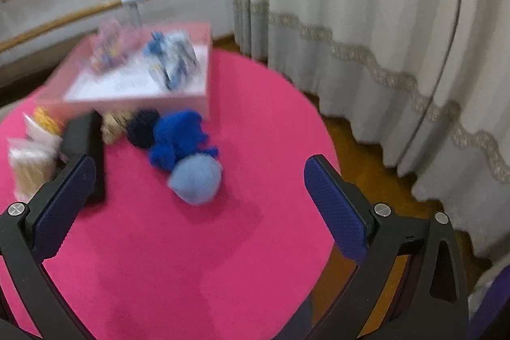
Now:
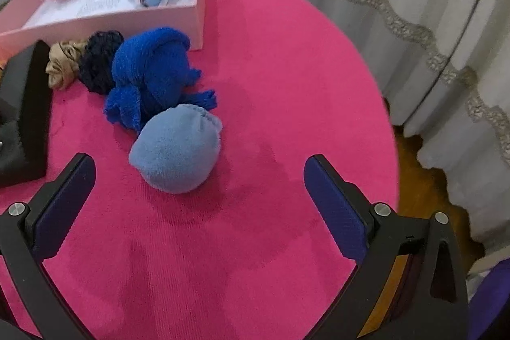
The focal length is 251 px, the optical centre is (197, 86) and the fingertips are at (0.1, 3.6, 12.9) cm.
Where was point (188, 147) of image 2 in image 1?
[204, 177]
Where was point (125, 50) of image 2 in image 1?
[162, 122]
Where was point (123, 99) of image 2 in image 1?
[162, 151]
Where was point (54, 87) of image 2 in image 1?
[107, 142]
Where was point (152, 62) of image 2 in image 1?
[181, 130]
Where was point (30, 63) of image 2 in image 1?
[89, 126]
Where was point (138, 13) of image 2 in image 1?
[168, 97]
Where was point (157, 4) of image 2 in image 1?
[177, 86]
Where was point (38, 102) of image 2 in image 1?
[97, 152]
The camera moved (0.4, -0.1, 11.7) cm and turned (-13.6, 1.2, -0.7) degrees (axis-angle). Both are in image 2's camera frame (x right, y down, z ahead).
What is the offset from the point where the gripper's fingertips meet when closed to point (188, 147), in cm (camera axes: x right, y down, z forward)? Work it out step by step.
In image 1: (204, 177)
Lens distortion: too large to triangulate
Depth ≈ 12.4 cm
Right of the camera = (x - centre x) · depth / focal length = (188 - 197) · 12.4 / 251 = -0.4 cm
Down from the camera = (y - centre y) · depth / focal length = (147 - 86) · 12.4 / 251 = 3.0 cm
From the fingertips = (right, down, depth) - fingertips = (-0.4, 3.0, 12.4) - (0.1, 3.6, 12.9) = (-0.5, -0.6, -0.5) cm
Is that point where the fingertips would close? yes
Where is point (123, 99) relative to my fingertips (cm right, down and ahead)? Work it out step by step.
In image 1: (162, 151)
Lens distortion: small
Without the rotation = (162, 151) rotated by (13.6, -1.2, 0.7) degrees = (157, 90)
Disparity in x = 157 - 123 = 34 px
Pixels from centre = 157 - 197 = -40 px
Depth = (focal length · move right - pixels from centre · move ahead) / disparity = (251 · 0.4 - (-40) · 11.7) / 34 = (100.4 - (-468)) / 34 = 568.4 / 34 = 16.7 cm
Right of the camera ≈ -5.2 cm
Down from the camera ≈ 0.9 cm
From the fingertips = (right, down, depth) - fingertips = (-5.2, 0.9, 16.7) - (0.1, 3.6, 12.9) = (-5.3, -2.7, 3.8) cm
Is that point where the fingertips would close? no
